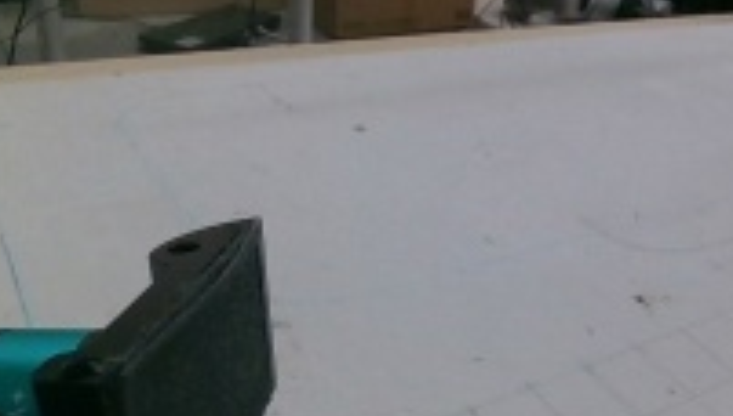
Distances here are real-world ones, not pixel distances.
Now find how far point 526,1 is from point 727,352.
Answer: 102.4 inches.
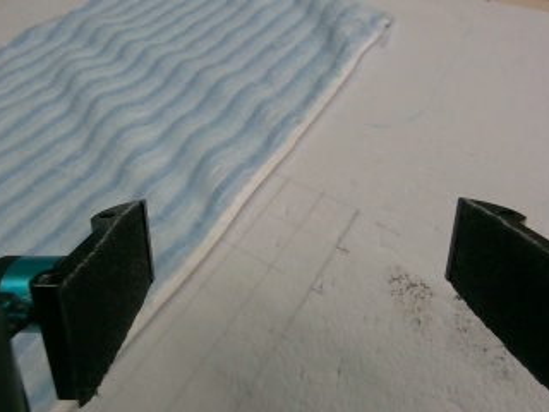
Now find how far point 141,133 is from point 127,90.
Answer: 2.0 inches.
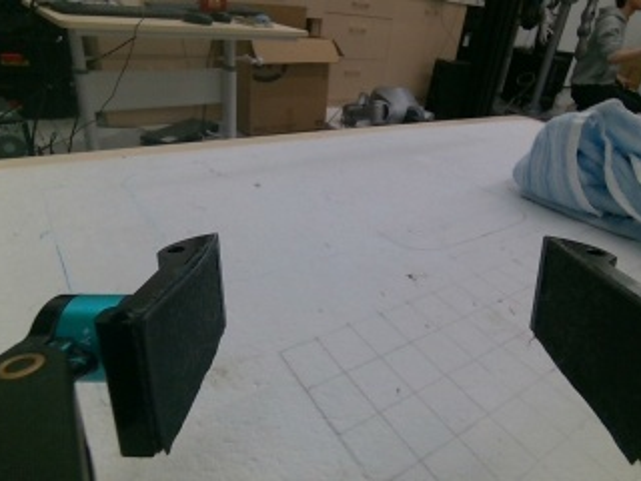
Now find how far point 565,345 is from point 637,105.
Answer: 144.6 inches.
